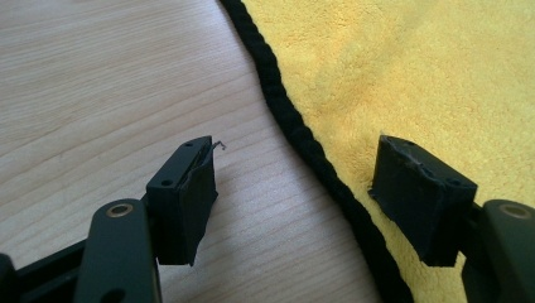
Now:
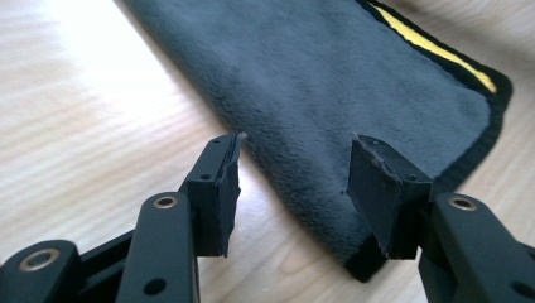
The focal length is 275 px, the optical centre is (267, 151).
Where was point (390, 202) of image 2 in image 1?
on the gripper
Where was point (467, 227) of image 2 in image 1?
on the gripper
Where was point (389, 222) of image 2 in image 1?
on the gripper
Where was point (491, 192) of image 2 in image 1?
out of view
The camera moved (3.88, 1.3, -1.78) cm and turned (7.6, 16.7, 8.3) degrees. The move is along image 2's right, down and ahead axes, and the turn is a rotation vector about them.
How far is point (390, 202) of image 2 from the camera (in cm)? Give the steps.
In image 1: it moves with the camera, so can't triangulate
Depth by eye ≈ 7.6 cm
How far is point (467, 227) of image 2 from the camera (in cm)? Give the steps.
In image 1: it moves with the camera, so can't triangulate
Depth by eye ≈ 5.9 cm
